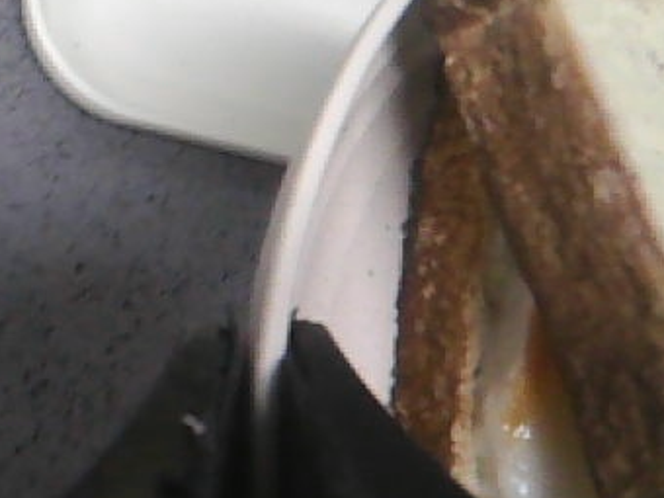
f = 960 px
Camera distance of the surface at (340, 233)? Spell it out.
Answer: sixteen centimetres
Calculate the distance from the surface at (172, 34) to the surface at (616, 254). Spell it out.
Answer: eighteen centimetres
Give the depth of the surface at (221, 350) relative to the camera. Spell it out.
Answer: eleven centimetres
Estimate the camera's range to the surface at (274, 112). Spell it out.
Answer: thirty centimetres
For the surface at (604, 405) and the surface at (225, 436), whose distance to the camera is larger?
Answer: the surface at (604, 405)
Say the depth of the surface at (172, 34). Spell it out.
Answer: twenty-eight centimetres
